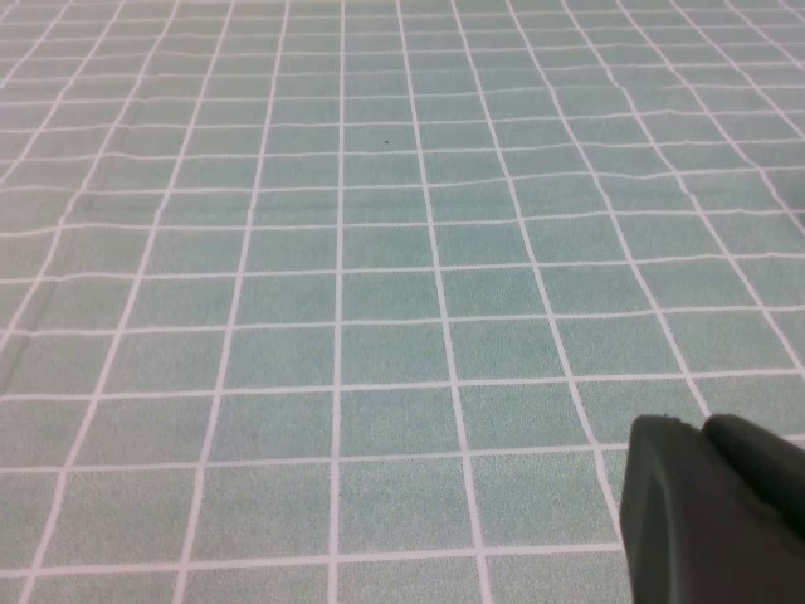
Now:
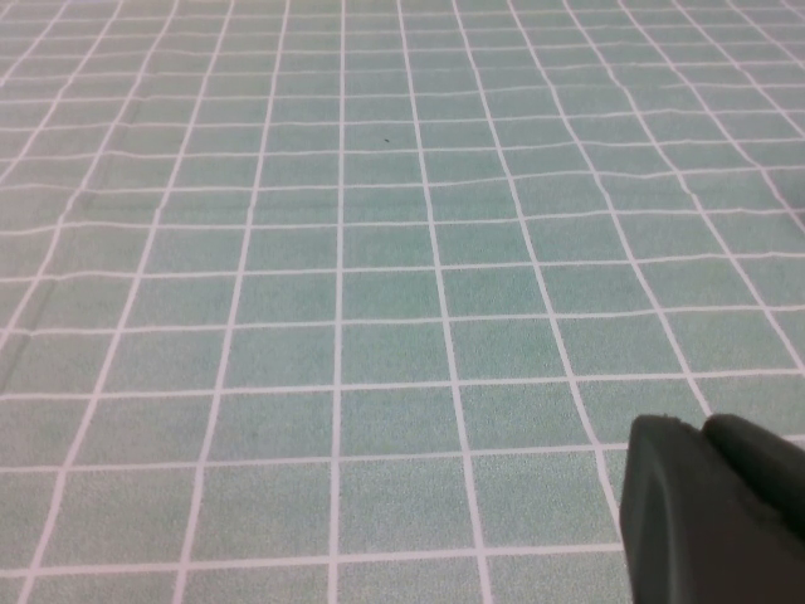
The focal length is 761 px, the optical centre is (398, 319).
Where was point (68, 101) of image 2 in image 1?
[68, 102]
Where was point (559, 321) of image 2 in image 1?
[558, 322]
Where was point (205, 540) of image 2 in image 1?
[206, 540]
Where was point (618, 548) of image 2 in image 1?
[617, 547]
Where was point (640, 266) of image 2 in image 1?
[639, 266]
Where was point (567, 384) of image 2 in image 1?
[566, 384]
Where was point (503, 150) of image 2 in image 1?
[502, 151]
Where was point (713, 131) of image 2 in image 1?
[712, 132]
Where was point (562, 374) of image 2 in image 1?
[561, 374]
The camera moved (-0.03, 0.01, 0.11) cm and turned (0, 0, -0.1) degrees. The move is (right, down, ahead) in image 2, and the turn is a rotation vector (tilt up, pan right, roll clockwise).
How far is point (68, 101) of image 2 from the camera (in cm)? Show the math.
In image 1: (68, 102)
Lens distortion: small
Corrected for the turn = (68, 102) rotated by (0, 0, 0.1) degrees = (68, 101)
Shift in x = 68 − 68 = 0 px, too small to triangulate
Depth by eye ≈ 48.6 cm
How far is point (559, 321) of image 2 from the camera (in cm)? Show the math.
In image 1: (558, 322)
Lens distortion: small
Corrected for the turn = (558, 322) rotated by (0, 0, 0.1) degrees = (558, 322)
Shift in x = 558 − 559 = -1 px, too small to triangulate
Depth by eye ≈ 33.4 cm
